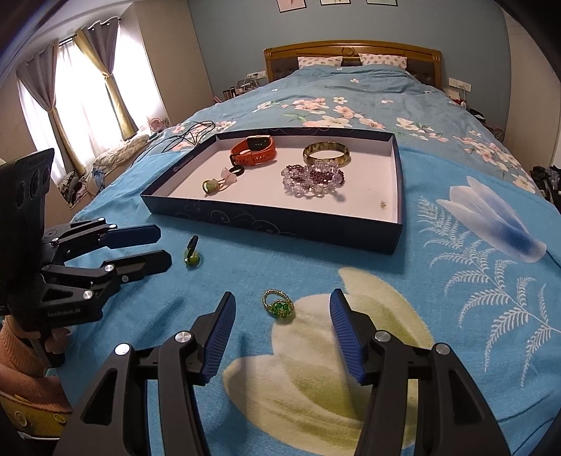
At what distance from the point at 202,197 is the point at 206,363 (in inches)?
8.79

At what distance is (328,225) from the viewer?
15.4 cm

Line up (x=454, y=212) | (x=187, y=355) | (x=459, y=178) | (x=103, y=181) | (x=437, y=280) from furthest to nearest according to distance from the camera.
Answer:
(x=103, y=181) > (x=459, y=178) > (x=454, y=212) > (x=437, y=280) > (x=187, y=355)

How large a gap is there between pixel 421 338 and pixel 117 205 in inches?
17.79

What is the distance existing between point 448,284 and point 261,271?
0.478 ft

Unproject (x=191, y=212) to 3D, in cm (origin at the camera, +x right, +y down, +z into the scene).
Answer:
(-9.5, -3.3, 21.2)

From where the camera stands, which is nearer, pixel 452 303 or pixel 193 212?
pixel 452 303

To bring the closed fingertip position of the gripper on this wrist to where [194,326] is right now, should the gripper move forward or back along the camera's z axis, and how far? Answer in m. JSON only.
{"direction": "back", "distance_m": 0.043}

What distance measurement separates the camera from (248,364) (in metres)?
0.117

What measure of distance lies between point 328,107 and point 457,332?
0.785m

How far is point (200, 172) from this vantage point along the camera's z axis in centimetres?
30.9

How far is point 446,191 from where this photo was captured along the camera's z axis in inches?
7.32

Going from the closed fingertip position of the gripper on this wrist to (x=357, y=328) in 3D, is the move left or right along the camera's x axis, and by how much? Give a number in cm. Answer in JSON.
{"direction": "right", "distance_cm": 3.2}

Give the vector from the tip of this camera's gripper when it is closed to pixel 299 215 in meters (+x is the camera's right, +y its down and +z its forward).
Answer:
(0.012, -0.057, 0.028)

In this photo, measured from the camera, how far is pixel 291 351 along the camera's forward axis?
0.390 feet

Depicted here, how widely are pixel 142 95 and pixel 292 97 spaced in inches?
88.32

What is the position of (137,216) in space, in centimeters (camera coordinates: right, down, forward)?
(-21.3, -3.9, 26.5)

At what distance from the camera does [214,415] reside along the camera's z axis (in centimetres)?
9.5

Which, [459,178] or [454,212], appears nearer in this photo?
[454,212]

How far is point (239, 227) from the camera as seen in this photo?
0.201 m

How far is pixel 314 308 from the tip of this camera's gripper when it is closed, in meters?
0.022

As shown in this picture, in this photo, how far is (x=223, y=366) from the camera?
11.8 cm

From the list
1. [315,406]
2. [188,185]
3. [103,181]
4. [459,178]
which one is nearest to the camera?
[315,406]

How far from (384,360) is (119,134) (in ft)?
9.454

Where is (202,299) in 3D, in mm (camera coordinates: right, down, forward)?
(-61, 44, 155)

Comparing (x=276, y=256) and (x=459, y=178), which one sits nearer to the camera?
(x=276, y=256)

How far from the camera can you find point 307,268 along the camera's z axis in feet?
0.519
